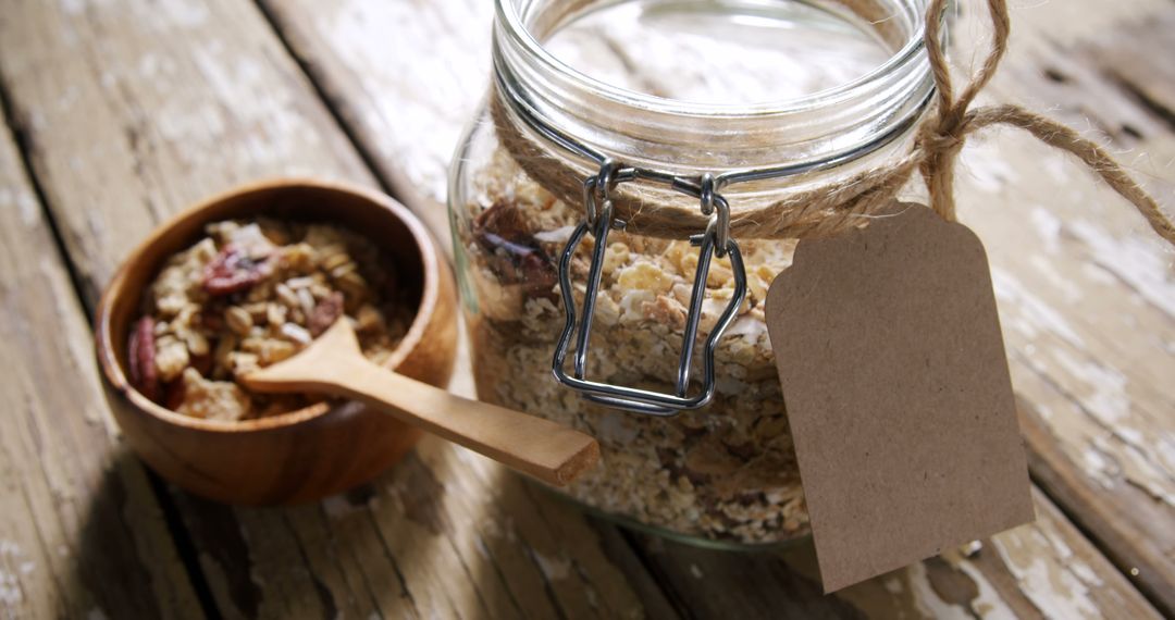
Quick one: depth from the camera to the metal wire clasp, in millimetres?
327
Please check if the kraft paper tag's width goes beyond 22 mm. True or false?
true
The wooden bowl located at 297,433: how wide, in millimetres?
93
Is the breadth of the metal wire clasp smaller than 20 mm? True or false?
false
